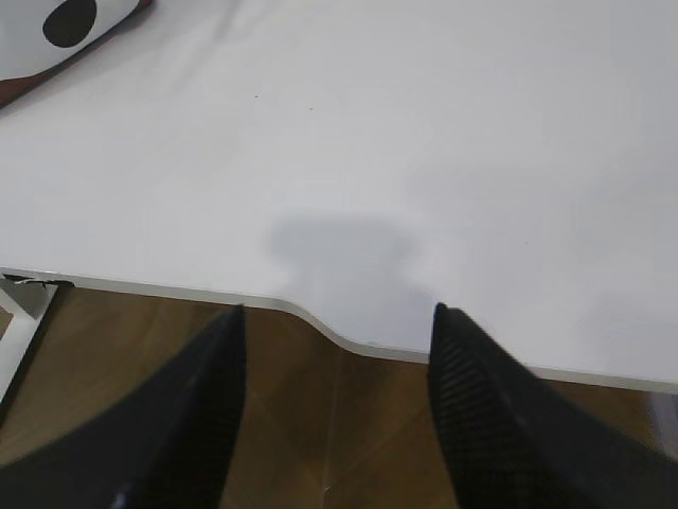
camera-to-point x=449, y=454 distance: 11 cm
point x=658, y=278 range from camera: 36 cm
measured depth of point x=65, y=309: 123 cm
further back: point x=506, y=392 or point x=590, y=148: point x=590, y=148
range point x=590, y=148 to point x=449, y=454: 38 cm
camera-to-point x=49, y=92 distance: 44 cm
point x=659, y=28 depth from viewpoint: 51 cm
